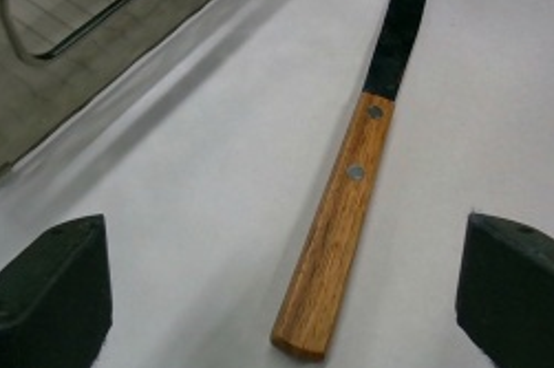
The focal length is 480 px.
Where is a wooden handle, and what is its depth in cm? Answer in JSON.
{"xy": [303, 327], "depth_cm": 13.2}
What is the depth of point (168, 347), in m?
0.14
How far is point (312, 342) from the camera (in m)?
0.13
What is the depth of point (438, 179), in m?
0.17
